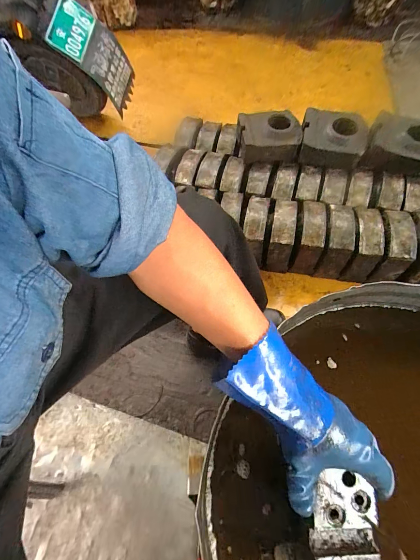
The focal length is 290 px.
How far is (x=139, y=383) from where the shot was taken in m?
0.788

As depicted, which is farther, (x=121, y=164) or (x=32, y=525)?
(x=32, y=525)

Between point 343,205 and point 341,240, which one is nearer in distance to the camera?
point 341,240

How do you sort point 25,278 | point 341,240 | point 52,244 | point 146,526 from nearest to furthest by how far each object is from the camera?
1. point 52,244
2. point 25,278
3. point 146,526
4. point 341,240

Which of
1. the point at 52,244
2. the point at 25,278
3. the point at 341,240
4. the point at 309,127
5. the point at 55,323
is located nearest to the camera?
the point at 52,244

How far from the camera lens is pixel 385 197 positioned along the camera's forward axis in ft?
2.766

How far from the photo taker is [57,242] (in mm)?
207

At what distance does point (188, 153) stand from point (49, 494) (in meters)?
1.002

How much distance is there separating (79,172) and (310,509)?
1.298ft

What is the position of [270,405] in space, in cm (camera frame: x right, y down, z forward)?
(6.1, 12.8, 29.7)

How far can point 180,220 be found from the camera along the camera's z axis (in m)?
0.290

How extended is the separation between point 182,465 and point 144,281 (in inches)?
22.32

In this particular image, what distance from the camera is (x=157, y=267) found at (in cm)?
28.4

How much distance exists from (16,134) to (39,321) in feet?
0.448

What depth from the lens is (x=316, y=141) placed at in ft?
2.903

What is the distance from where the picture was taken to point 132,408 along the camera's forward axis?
0.760 metres

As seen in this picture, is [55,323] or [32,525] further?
[32,525]

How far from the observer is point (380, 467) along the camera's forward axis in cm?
31.1

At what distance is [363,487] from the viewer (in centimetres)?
32.9

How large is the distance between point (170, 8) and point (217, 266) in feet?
7.344

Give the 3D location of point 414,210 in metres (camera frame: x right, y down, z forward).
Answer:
(0.581, -0.197, 0.833)

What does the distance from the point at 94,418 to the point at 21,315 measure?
64.1 cm

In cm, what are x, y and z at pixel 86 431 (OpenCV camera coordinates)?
(-31.0, 38.1, 73.8)
